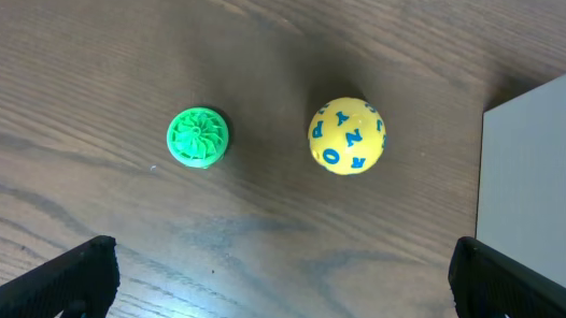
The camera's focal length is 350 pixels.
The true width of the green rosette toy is 5.1 centimeters.
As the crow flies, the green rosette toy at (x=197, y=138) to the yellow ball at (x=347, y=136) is 12.3 centimeters.
